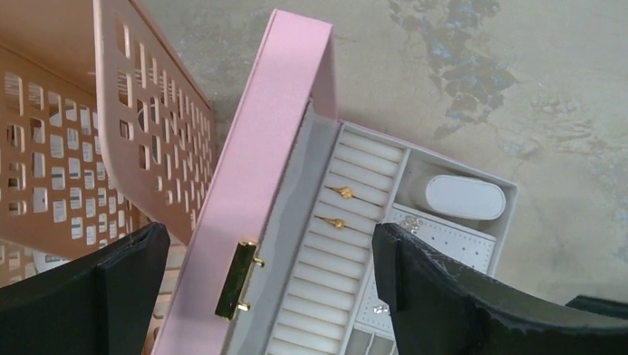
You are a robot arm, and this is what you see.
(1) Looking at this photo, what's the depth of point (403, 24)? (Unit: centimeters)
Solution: 42.6cm
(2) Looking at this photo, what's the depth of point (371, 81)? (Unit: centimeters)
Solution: 42.0cm
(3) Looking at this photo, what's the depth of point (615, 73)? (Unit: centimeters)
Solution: 45.3cm
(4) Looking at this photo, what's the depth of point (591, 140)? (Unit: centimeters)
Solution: 44.6cm
